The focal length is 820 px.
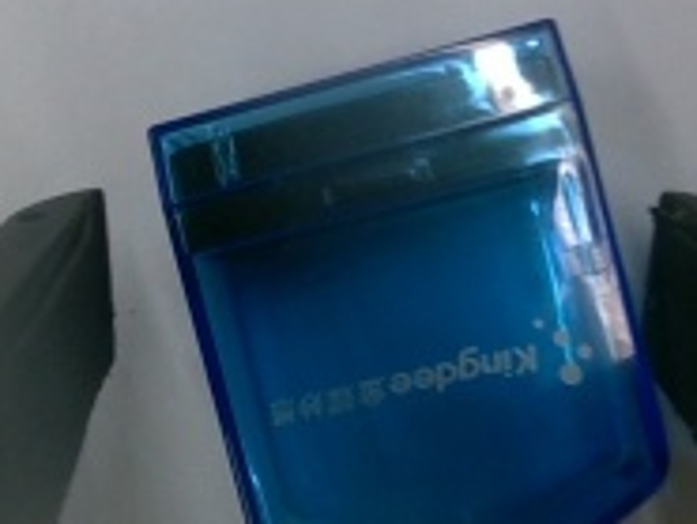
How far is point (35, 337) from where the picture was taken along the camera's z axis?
0.07 m

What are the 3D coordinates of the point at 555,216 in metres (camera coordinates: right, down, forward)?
(0.023, -0.005, 0.092)

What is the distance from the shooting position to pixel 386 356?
9.4 cm

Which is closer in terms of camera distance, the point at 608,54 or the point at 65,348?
the point at 65,348

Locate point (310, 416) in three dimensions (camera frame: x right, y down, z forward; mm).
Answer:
(-4, 17, 95)

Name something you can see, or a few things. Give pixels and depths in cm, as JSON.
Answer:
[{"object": "small blue box", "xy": [412, 314], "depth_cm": 9.4}]

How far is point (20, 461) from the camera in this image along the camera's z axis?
2.77 inches

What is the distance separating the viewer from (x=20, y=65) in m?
0.12

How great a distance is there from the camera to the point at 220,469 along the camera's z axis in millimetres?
115

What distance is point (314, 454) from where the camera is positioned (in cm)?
9.5

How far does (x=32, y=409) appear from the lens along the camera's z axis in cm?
7.3

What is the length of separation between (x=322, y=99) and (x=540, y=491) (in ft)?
0.16

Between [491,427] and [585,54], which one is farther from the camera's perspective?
[585,54]

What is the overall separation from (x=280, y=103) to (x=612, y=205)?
4.8cm

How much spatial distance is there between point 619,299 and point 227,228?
0.04 m

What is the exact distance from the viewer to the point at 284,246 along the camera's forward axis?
0.10 metres
